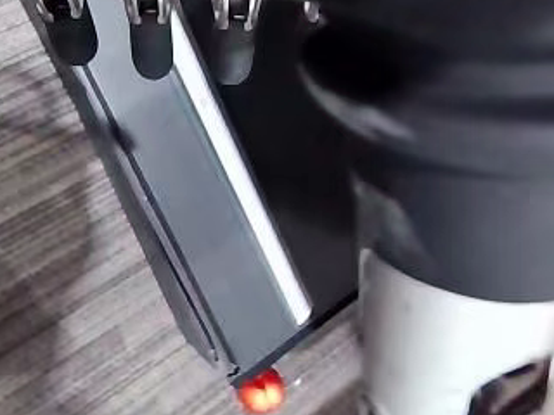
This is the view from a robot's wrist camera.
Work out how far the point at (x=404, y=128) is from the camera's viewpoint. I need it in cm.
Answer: 6.9
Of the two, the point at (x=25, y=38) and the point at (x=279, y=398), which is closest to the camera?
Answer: point at (x=25, y=38)
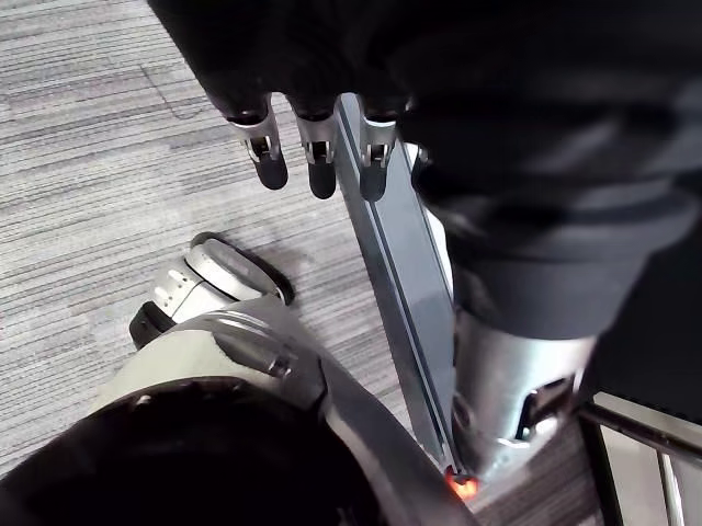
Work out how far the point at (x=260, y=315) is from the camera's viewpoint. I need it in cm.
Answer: 19.2
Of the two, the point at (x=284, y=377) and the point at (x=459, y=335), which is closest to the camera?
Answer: point at (x=459, y=335)
